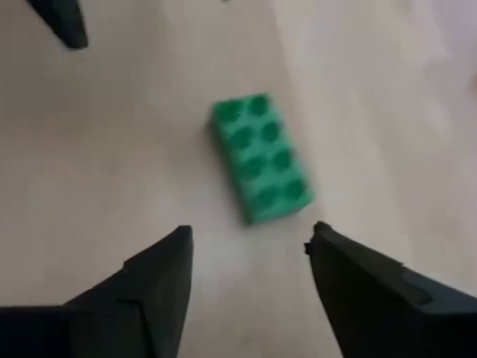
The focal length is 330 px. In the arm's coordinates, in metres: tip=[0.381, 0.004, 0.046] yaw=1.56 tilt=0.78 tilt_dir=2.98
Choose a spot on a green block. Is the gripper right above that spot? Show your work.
Green block: pixel (266, 168)
Going straight down, the gripper lands at: (228, 263)
Error right in the picture ≈ 0.016 m
Error up in the picture ≈ 0.041 m
Picture right, in the arm's axes = (cos(yaw), sin(yaw)) = (cos(1.56), sin(1.56)) = (0.011, 1.000)
Picture up, in the arm's axes = (-sin(yaw), cos(yaw)) = (-1.000, 0.011)
Move = error right × picture right + error up × picture up = 0.016 × (0.011, 1.000) + 0.041 × (-1.000, 0.011) = (-0.041, 0.016) m
New position = tip + move = (0.381, 0.004) + (-0.041, 0.016) = (0.340, 0.020) m
Length of the move = √((-0.041)² + 0.016²) = 0.044 m
Lined up (within 0.02 m)? 0.044 ≥ 0.02, so no
